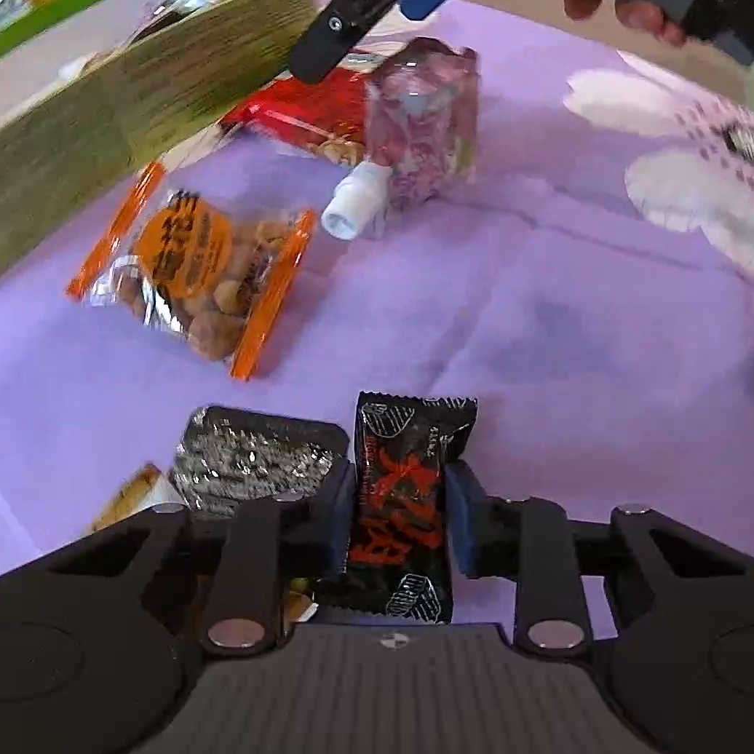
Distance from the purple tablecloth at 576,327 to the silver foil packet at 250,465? Approximately 13.0 cm.
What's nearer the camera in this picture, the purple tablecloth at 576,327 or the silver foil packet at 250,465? The silver foil packet.
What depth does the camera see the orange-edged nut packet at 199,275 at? Approximately 19.9 cm.
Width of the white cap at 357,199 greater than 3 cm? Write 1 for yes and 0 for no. 0
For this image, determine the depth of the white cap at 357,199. Approximately 19.7 cm.
